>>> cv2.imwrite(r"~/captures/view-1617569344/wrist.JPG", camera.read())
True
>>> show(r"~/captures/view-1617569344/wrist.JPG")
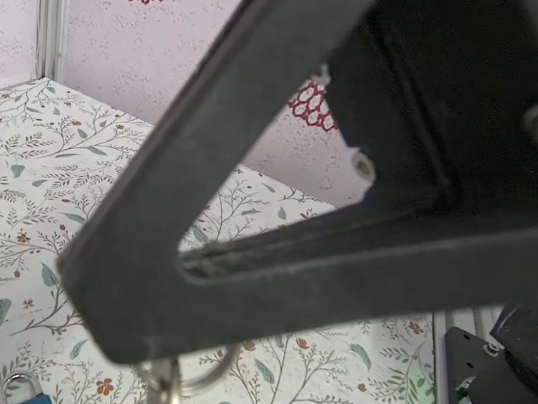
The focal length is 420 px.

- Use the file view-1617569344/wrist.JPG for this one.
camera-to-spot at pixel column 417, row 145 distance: 8.0 cm
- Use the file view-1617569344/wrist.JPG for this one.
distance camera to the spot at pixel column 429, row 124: 7.6 cm
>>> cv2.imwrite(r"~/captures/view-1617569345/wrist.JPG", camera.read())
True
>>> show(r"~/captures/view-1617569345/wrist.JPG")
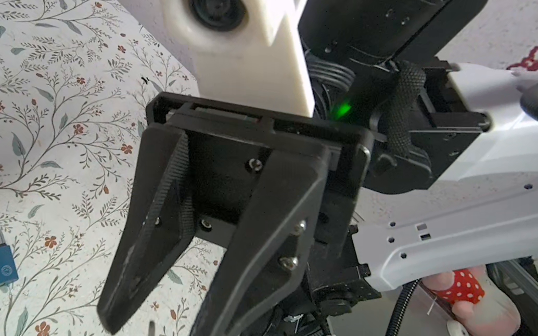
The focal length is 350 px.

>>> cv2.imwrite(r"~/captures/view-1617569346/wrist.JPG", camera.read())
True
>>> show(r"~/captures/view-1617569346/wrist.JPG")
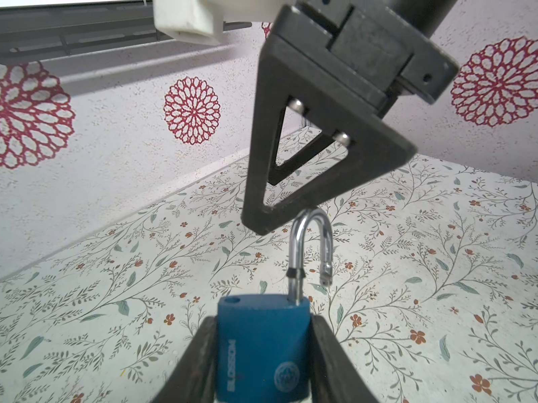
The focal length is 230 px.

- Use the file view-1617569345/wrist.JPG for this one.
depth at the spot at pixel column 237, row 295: 12.1 cm
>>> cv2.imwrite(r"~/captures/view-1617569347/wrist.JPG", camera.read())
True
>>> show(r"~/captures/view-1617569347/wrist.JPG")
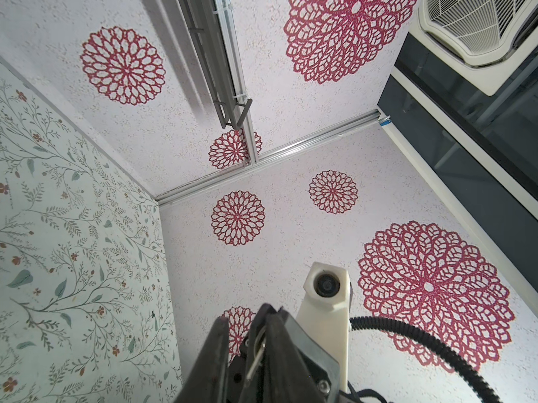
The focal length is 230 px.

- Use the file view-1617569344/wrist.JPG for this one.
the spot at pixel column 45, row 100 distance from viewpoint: 66.0 cm
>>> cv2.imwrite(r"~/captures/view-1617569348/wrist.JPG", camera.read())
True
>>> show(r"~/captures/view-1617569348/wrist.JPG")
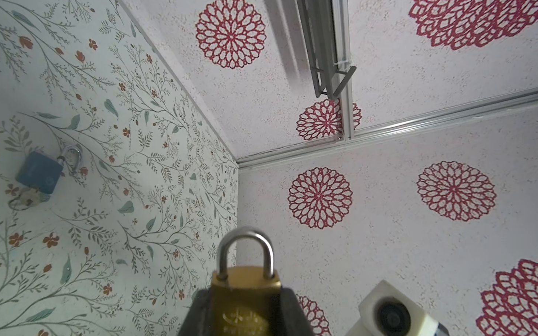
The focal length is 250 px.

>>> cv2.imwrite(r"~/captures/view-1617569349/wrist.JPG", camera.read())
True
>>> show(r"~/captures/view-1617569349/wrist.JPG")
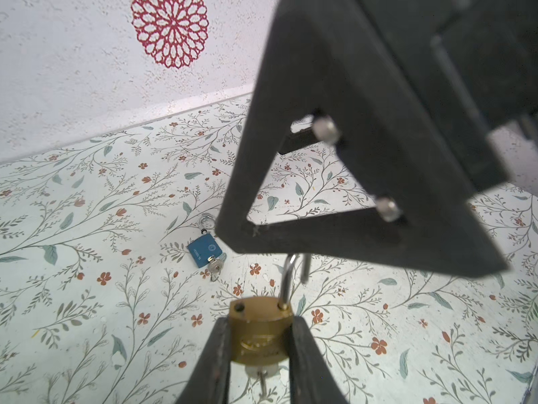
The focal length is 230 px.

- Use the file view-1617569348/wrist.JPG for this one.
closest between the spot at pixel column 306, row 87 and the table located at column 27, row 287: The table located at column 27, row 287
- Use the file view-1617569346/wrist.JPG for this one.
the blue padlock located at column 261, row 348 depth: 8.4 cm
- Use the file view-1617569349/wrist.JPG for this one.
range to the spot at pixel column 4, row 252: 29.5 cm
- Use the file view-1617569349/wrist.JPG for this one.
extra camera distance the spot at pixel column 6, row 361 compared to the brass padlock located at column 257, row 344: 14.8 cm
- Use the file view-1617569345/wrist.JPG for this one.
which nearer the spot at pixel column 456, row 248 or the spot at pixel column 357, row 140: The spot at pixel column 357, row 140
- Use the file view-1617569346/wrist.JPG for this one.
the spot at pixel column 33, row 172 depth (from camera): 45.4 cm
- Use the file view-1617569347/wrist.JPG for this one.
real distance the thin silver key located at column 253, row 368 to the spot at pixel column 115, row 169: 68.5 cm
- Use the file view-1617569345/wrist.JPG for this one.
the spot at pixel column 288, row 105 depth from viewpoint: 16.0 cm
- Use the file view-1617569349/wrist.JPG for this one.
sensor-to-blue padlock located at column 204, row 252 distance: 30.9 cm
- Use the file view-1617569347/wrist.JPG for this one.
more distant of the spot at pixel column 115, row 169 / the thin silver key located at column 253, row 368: The spot at pixel column 115, row 169
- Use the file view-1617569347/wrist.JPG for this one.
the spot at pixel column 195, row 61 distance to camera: 52.9 cm
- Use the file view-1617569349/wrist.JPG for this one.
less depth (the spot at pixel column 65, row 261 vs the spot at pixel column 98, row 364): The spot at pixel column 98, row 364
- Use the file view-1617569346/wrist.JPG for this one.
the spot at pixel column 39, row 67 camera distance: 40.9 cm
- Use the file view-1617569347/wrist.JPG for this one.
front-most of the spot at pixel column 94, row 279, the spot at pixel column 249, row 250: The spot at pixel column 94, row 279
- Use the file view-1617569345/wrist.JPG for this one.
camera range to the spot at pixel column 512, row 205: 41.4 cm
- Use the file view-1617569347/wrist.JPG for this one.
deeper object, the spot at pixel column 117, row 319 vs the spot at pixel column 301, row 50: The spot at pixel column 301, row 50
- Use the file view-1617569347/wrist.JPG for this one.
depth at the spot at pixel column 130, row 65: 48.6 cm
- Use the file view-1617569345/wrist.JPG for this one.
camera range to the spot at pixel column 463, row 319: 84.7 cm
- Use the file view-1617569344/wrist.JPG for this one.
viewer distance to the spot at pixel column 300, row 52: 5.6 cm
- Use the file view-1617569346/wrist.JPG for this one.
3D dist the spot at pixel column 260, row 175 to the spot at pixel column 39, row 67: 57.0 cm
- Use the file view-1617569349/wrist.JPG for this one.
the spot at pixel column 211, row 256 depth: 30.9 cm
